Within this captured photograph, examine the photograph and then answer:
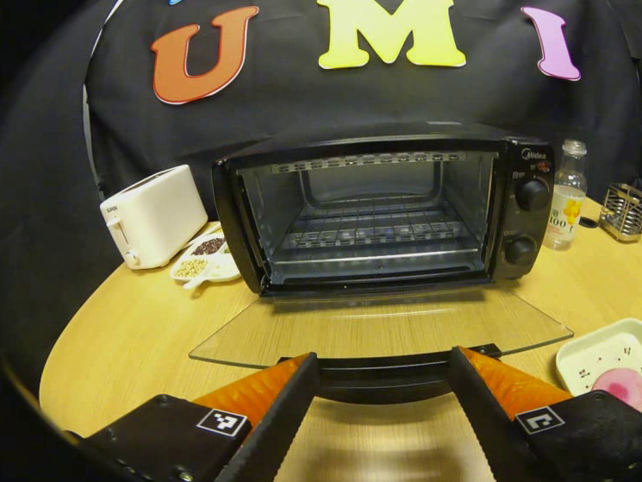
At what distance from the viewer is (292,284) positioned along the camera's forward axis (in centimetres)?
30.5

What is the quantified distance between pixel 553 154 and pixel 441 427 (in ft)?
0.945

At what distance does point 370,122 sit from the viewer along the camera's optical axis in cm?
54.5

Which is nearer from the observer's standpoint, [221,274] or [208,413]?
[208,413]

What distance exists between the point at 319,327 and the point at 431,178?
31.7 cm

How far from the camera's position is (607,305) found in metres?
0.178

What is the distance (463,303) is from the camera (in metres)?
0.261

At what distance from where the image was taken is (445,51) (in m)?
0.446

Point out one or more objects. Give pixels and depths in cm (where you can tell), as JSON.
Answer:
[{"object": "small pale tray", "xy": [596, 351], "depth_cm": 13.8}, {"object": "wire holder", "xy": [623, 209]}, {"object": "black electric oven", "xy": [371, 209], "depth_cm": 42.6}, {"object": "clear bottle", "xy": [564, 204]}, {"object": "round wooden table", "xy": [131, 340]}, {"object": "white toaster", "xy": [152, 214], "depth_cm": 42.1}]

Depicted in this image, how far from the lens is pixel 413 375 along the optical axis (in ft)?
0.429

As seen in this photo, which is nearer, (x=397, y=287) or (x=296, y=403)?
(x=296, y=403)

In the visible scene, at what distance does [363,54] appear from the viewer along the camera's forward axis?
0.483m

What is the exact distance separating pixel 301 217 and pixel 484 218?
26.6 centimetres

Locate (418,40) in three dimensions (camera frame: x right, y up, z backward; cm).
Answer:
(18.5, 53.0, -44.7)

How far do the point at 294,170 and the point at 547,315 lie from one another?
30.7 cm

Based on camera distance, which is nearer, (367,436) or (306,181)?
(367,436)

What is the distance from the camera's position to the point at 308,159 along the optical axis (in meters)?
0.229

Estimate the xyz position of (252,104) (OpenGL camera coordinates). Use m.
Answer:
(-0.175, 0.348, -0.553)
